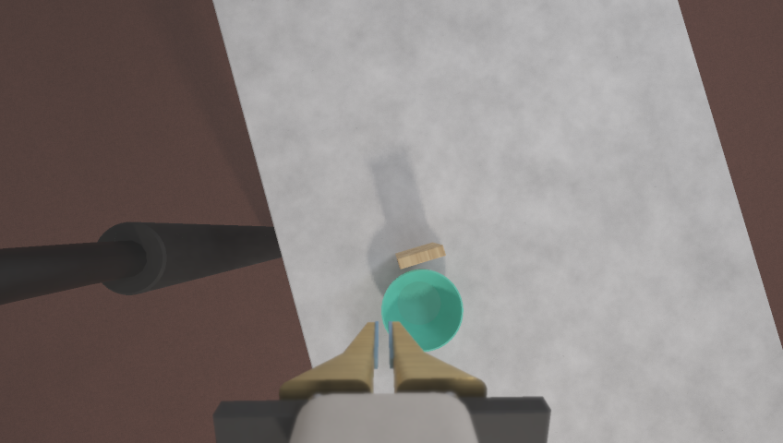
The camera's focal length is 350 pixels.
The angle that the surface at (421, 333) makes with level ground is 57°.
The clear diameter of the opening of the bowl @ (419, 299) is 9 cm.
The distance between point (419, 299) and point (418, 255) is 10 cm.
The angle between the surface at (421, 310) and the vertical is 90°.
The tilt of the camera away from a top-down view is 2°.
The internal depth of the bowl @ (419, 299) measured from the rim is 4 cm.
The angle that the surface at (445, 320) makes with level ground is 59°.
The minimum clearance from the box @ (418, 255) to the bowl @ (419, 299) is 1 cm.
